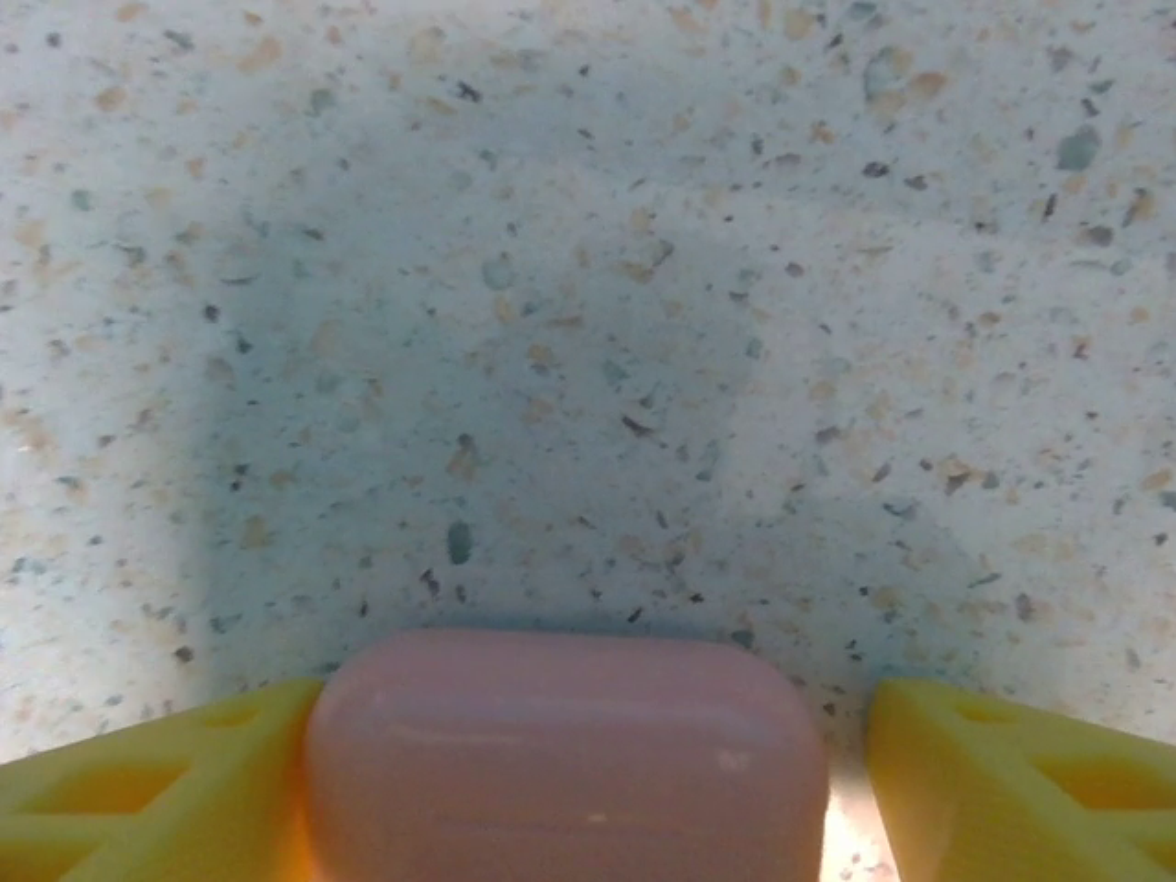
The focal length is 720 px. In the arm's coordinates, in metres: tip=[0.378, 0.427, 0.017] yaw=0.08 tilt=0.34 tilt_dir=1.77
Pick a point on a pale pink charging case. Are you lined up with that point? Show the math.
Pale pink charging case: at (570, 772)
Going straight down, the gripper lands at: (601, 715)
Error right in the picture: about -0.003 m
Error up in the picture: about 0.003 m
Picture right, in the arm's axes = (cos(yaw), sin(yaw)) = (cos(0.08), sin(0.08)) = (0.997, 0.080)
Picture up, in the arm's axes = (-sin(yaw), cos(yaw)) = (-0.080, 0.997)
Move = error right * picture right + error up * picture up = -0.003 * (0.997, 0.080) + 0.003 * (-0.080, 0.997) = (-0.003, 0.003) m
New position = tip + move = (0.378, 0.427) + (-0.003, 0.003) = (0.375, 0.430) m
Length of the move = sqrt((-0.003)^2 + 0.003^2) = 0.004 m
Lined up (within 0.02 m)? 0.004 < 0.02, so yes
